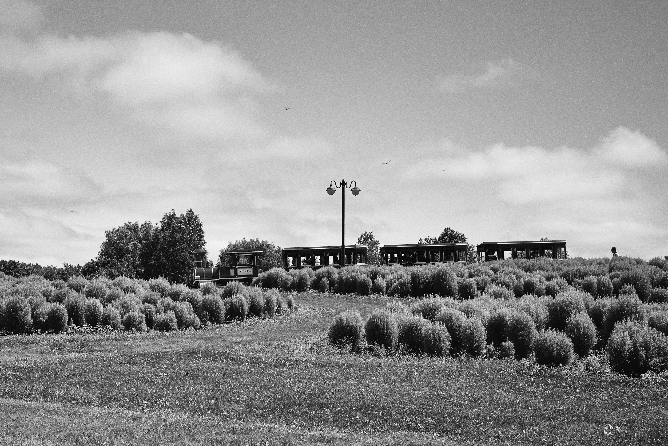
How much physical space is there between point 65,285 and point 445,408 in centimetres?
1772

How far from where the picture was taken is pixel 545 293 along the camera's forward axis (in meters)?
28.0

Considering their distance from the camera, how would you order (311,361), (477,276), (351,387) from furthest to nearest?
1. (477,276)
2. (311,361)
3. (351,387)

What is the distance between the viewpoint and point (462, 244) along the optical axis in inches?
1811

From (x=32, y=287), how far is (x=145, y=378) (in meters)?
12.7

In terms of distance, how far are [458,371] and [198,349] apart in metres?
6.48

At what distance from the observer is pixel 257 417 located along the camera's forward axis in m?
9.20

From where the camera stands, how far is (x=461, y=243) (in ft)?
154

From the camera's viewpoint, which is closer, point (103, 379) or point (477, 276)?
point (103, 379)

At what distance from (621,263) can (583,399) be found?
83.2ft

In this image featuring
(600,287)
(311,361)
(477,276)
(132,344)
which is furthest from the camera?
(477,276)

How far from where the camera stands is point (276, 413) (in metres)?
9.34

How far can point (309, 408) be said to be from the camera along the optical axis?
31.6ft

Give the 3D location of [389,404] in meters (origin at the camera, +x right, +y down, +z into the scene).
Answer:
(0.91, 2.99, 9.89)

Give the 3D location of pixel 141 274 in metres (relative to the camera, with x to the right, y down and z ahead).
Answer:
(-23.48, 6.30, 73.31)

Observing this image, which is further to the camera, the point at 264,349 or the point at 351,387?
the point at 264,349

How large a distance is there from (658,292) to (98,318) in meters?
21.5

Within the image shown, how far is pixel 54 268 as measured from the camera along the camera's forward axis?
6144cm

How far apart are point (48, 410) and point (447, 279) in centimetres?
2302

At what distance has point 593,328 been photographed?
1541cm

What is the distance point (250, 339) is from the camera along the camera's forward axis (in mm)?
17328

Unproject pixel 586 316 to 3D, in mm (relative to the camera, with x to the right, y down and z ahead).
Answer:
(6586, 2448, 15648)

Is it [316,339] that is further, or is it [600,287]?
[600,287]
